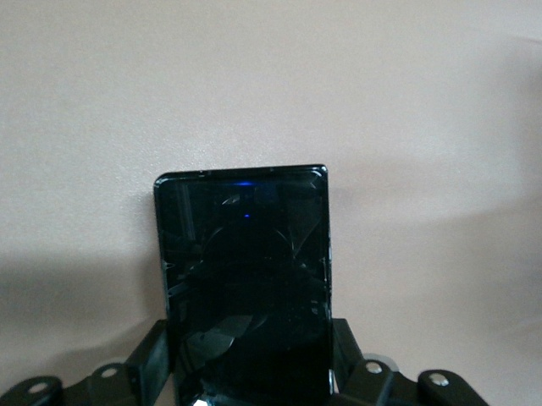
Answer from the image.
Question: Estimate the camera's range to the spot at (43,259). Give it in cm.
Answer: 14.5 cm

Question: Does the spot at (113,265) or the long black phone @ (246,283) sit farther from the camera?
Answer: the spot at (113,265)

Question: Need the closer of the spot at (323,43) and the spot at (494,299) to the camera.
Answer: the spot at (323,43)

